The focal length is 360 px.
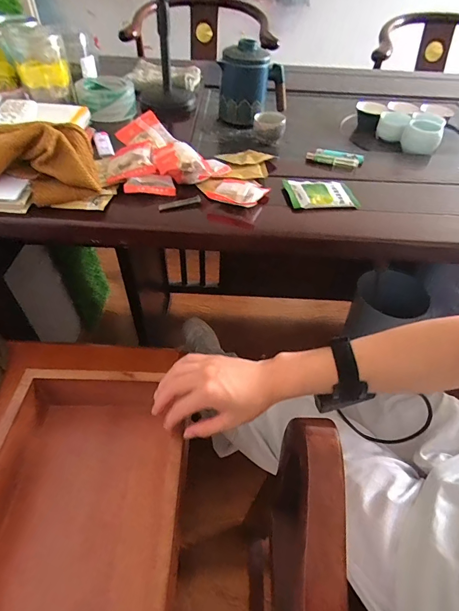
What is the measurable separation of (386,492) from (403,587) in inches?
3.43

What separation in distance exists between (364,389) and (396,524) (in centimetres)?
14.7

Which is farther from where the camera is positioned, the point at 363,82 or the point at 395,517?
the point at 363,82

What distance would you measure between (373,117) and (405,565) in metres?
0.721

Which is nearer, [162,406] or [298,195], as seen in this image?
[162,406]

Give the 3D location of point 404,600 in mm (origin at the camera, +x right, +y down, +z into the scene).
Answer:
(175, 296, 346)

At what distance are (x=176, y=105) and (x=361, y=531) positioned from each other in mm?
759

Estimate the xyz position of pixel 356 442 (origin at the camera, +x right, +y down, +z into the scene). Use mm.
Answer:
(170, 185, 471)

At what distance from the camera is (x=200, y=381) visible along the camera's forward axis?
383 mm

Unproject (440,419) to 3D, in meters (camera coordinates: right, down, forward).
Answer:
(0.281, 0.153, 0.470)

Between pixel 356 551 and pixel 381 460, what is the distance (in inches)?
4.29

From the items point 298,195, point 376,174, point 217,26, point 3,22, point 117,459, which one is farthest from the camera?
point 217,26

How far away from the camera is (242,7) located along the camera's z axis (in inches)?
52.43

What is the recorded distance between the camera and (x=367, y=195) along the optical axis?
22.36 inches

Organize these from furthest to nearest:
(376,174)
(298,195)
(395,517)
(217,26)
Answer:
1. (217,26)
2. (376,174)
3. (298,195)
4. (395,517)

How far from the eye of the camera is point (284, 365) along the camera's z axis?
1.294 ft

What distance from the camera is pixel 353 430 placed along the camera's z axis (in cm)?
50.4

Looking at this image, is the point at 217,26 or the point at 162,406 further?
the point at 217,26

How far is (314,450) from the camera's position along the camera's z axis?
322 mm

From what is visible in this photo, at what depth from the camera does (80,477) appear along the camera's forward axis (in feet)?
1.414

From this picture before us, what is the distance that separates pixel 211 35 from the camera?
4.705ft

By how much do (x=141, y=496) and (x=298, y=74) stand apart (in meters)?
0.988

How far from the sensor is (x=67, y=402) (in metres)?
0.498
